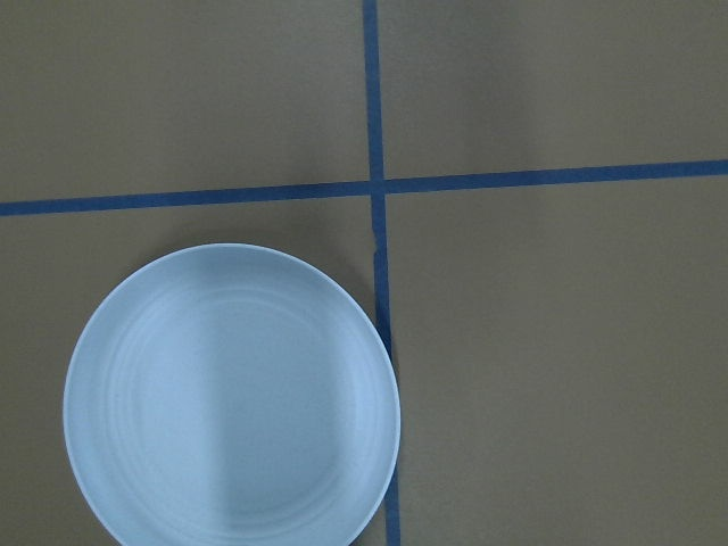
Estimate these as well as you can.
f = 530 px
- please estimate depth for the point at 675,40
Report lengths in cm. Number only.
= 35.8
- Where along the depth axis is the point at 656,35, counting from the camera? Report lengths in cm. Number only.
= 35.9
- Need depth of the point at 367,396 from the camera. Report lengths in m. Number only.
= 0.359
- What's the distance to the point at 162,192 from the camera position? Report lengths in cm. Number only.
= 38.1
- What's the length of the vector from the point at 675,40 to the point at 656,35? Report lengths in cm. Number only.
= 1.3
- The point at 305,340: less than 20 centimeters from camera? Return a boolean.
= false
